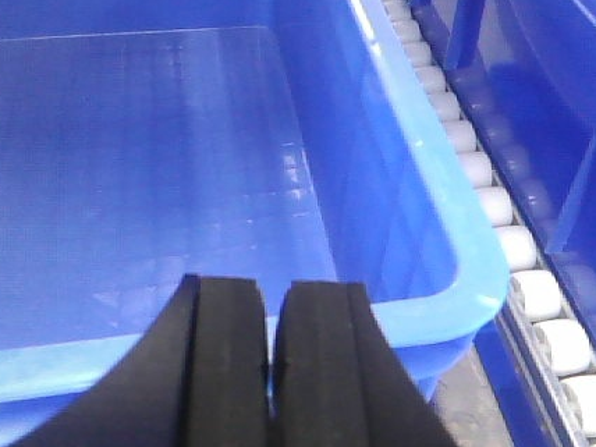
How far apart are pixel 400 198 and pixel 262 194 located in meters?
0.191

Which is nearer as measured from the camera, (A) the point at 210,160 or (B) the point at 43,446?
(B) the point at 43,446

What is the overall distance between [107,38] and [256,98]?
14.7 cm

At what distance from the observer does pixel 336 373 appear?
3.89 inches

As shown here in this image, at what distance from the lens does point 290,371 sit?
9.9cm

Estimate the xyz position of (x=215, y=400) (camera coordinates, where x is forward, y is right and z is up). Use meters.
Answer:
(0.092, -0.011, -0.023)

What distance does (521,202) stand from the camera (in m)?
0.466

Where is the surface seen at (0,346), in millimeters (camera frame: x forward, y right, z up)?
(366, -159, -66)

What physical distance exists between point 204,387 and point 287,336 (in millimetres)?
17

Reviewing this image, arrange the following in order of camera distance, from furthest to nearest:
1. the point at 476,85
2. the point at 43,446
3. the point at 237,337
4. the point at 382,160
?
the point at 476,85, the point at 382,160, the point at 237,337, the point at 43,446

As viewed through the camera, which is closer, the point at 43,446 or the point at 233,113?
the point at 43,446

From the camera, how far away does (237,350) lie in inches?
4.04

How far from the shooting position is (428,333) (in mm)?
196

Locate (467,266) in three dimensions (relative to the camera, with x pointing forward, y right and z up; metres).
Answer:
(0.213, 0.051, -0.013)

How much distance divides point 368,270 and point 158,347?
9.37 inches

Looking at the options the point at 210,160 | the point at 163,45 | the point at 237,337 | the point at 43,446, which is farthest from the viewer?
the point at 163,45

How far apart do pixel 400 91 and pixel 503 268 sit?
93 millimetres

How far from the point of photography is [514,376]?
0.414 metres

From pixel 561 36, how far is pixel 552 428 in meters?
0.208

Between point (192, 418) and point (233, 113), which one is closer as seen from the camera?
point (192, 418)

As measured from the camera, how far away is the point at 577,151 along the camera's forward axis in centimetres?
37.9

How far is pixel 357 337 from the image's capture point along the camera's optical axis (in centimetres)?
10.8

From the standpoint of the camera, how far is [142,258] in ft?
1.348
